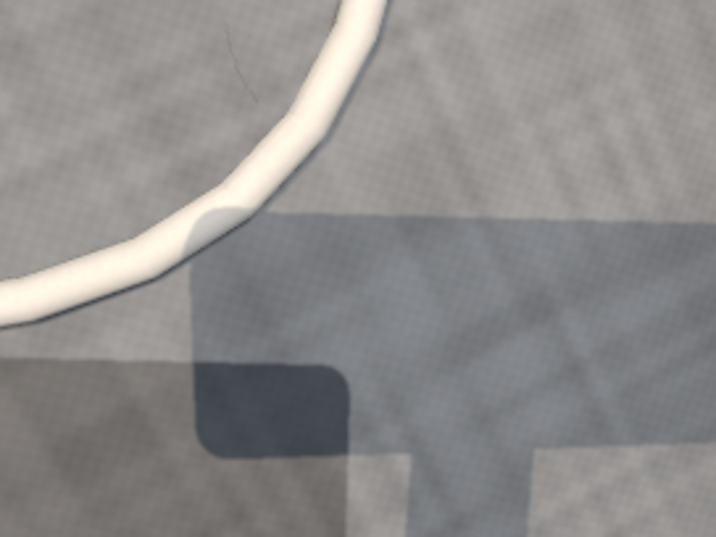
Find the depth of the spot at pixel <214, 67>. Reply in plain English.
11.5 cm, roughly.
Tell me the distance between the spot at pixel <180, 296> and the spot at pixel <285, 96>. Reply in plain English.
Best guess: 2.6 cm.
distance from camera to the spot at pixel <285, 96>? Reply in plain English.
Roughly 11.7 cm.
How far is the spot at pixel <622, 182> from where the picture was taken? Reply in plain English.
Somewhere near 12.3 cm.
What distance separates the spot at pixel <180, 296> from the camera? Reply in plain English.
It's 12.2 cm away.
